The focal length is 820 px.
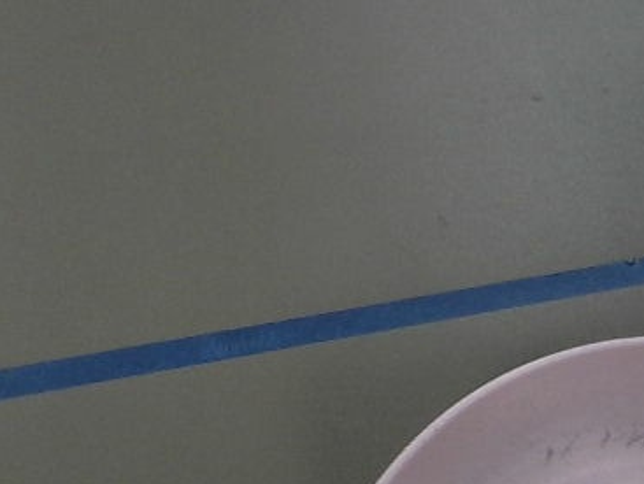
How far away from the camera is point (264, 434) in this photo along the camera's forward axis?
0.246 metres

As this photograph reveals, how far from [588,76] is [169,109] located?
163 millimetres

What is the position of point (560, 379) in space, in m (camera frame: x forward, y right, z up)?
(0.232, 0.069, -0.040)

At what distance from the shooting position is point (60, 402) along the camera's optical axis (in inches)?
9.75

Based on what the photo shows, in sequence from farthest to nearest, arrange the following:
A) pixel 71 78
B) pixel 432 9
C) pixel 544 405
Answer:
pixel 432 9
pixel 71 78
pixel 544 405

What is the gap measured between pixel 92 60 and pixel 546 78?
0.573ft

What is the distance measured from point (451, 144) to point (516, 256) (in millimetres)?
50

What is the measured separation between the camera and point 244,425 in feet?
0.811

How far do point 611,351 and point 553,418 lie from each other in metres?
0.026

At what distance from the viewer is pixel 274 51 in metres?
0.319

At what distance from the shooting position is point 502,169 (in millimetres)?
299

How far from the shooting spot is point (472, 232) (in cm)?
28.5

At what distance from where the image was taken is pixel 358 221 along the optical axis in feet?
0.934

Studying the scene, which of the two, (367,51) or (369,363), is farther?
(367,51)

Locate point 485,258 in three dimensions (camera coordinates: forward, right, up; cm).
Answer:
(28.0, 5.6, -0.6)

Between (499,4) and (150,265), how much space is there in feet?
0.590

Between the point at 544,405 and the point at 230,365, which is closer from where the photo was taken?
the point at 544,405

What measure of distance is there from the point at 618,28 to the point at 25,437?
0.891ft

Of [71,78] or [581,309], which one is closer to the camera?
[581,309]

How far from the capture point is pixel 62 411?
246 mm

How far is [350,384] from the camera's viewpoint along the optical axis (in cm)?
25.5

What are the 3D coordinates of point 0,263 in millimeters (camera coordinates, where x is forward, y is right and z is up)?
(269, -105, -7)

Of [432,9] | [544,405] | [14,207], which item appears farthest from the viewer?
[432,9]
